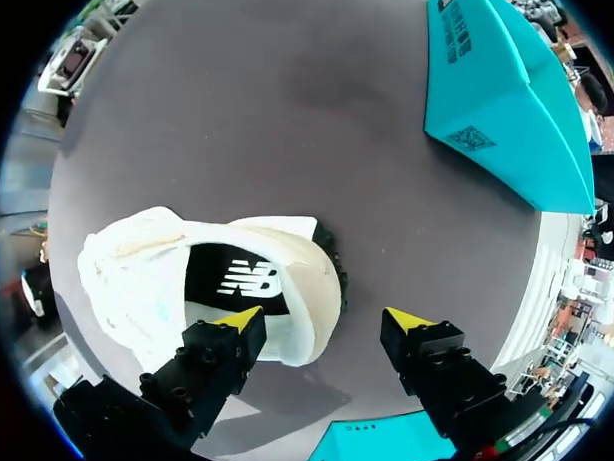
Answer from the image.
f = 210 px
### Is point <148, 213> in excess of 0.1 m from the lens?
1. Yes
2. No
1.

### i need the depth for point <149, 178>
1. 0.56 m
2. 0.18 m
3. 1.00 m
4. 0.32 m
2.

### Need depth of point <380, 231> from the camera.
1. 0.32 m
2. 0.20 m
2.

### Check whether point <174, 105> lies at a greater depth than point <272, 389>.
1. No
2. Yes
1.

